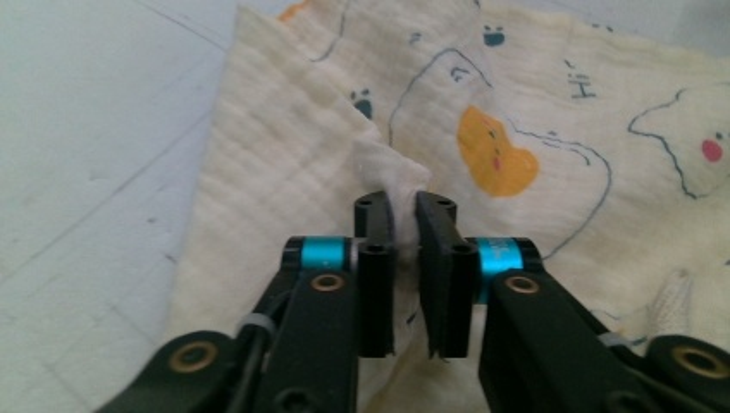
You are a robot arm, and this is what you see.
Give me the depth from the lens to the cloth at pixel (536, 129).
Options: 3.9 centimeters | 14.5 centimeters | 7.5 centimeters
14.5 centimeters
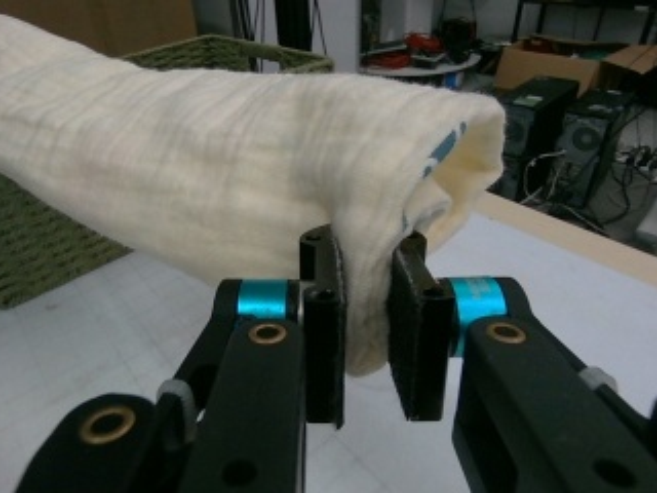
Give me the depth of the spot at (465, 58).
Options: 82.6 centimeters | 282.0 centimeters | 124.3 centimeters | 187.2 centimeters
282.0 centimeters
